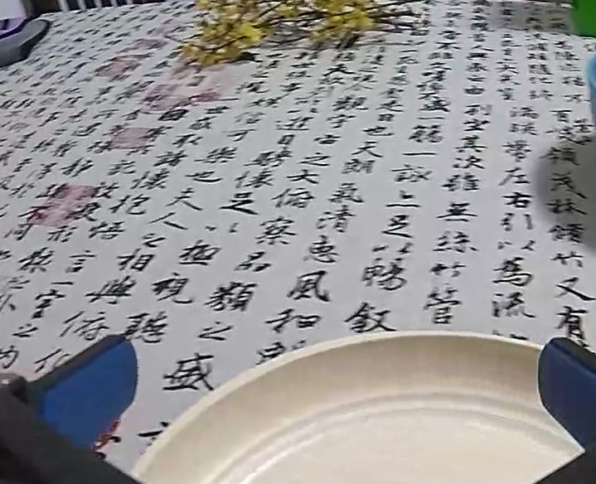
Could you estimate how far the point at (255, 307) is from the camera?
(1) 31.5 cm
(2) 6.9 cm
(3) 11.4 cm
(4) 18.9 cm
1
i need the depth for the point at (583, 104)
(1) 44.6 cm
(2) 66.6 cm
1
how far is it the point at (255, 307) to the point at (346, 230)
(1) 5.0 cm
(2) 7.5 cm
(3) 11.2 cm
2
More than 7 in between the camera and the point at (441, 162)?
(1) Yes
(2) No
1
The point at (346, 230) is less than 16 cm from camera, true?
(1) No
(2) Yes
1
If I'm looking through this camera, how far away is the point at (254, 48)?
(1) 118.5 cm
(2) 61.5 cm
2
